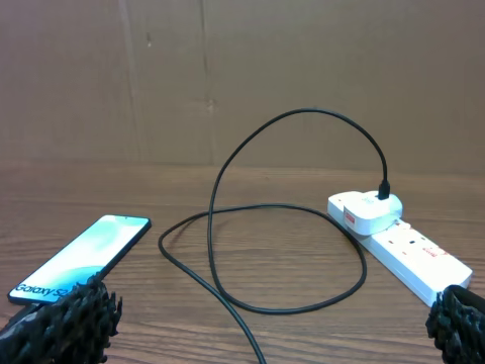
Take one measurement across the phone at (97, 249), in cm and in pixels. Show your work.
Actual size ≈ 15.3 cm
Endpoints: (33, 302), (138, 217)
Apparent size = √((138 − 33)² + (302 − 217)²) = 135 px
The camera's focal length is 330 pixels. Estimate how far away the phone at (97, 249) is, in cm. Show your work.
Distance = focal length × actual size ÷ apparent size = 330 × 15.3 ÷ 135 = 37.4 cm
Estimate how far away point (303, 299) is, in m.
0.33
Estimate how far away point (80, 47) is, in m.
0.57
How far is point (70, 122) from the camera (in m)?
0.63
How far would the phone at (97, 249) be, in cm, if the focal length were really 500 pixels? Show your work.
Distance = focal length × actual size ÷ apparent size = 500 × 15.3 ÷ 135 = 56.7 cm
